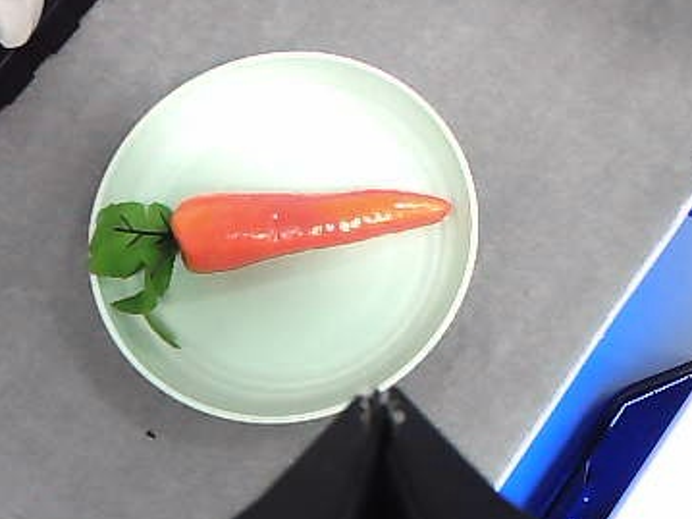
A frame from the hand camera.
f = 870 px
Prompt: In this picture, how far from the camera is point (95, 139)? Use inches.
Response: The camera is 19.8 inches from point (95, 139).

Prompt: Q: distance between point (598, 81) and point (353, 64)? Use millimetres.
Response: Straight line: 135 millimetres.

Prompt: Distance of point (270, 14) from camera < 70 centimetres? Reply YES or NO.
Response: YES

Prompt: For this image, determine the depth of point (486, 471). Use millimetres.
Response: Roughly 419 millimetres from the viewpoint.

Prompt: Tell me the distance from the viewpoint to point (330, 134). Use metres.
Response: Somewhere near 0.478 metres.

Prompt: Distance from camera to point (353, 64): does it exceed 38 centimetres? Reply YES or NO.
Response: YES

